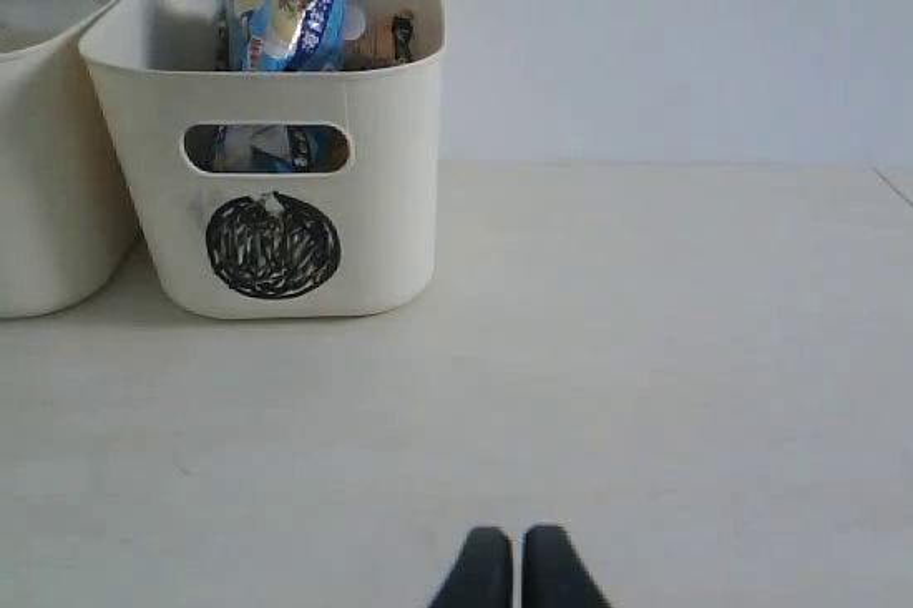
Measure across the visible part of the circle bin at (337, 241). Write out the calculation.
Physical size ≈ 15.6 cm
Opposite edges: (122, 159), (437, 159)
Apparent size = 437 - 122 = 315 px
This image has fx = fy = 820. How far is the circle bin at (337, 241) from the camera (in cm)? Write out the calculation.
Depth = focal length × physical size / apparent size = 820 × 15.6 / 315 = 40.6 cm
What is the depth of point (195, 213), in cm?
41.6
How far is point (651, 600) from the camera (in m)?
0.318
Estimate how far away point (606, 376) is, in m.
0.434
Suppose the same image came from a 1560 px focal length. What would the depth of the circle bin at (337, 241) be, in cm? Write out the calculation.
Depth = focal length × physical size / apparent size = 1560 × 15.6 / 315 = 77.3 cm
